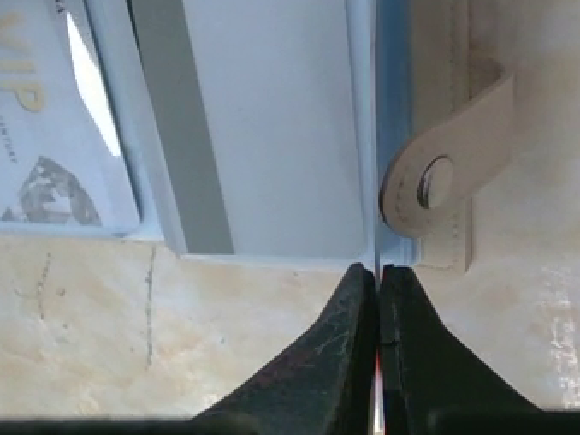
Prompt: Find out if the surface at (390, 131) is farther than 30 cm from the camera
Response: No

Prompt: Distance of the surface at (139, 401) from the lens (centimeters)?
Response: Roughly 27.9 cm

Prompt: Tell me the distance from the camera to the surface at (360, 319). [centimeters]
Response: Roughly 11.1 cm

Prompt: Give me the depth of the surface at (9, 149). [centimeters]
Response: Roughly 20.6 cm

